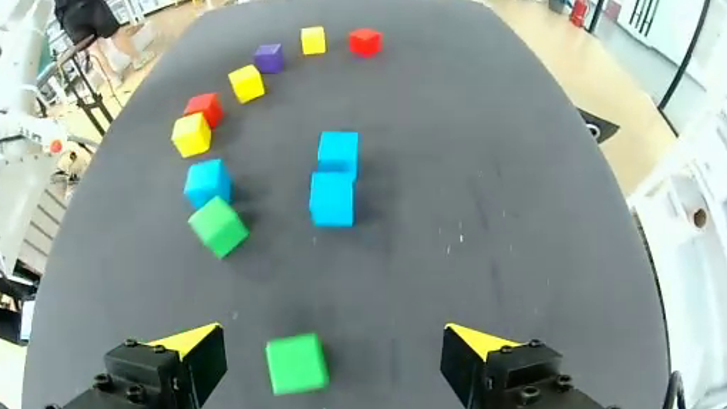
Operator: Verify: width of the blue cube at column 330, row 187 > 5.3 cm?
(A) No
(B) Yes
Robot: (A) No
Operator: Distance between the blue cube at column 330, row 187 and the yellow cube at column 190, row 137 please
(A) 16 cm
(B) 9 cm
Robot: (A) 16 cm
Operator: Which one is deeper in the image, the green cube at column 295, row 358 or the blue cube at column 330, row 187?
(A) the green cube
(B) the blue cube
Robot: (B) the blue cube
